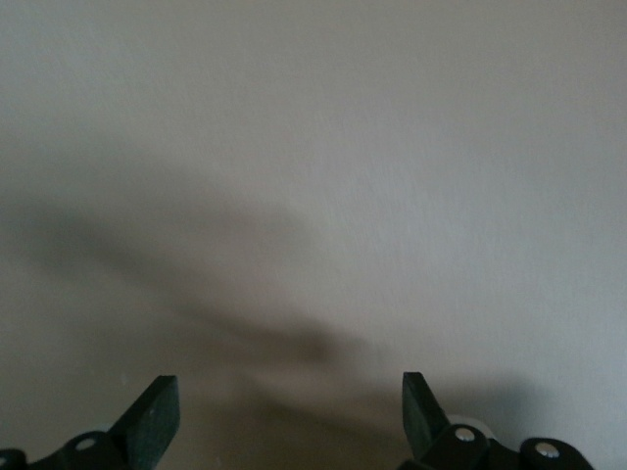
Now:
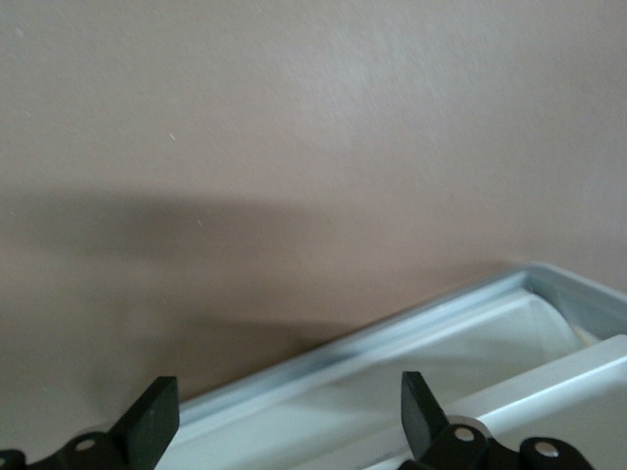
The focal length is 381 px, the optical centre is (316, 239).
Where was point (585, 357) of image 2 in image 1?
out of view
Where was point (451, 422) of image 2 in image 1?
on the gripper
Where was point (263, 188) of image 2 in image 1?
out of view
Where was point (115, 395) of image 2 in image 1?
out of view
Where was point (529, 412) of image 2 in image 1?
out of view
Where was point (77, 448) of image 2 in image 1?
on the gripper
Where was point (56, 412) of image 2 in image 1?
out of view
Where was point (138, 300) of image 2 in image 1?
out of view
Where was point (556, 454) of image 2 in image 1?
on the gripper
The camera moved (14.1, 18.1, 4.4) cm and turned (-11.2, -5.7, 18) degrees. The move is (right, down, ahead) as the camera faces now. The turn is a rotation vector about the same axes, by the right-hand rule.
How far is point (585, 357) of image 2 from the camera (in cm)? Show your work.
Same point in image 1: out of view, so can't triangulate
Depth by eye ≈ 15.8 cm
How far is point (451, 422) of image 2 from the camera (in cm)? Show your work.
Same point in image 1: it moves with the camera, so can't triangulate
Depth by eye ≈ 11.9 cm
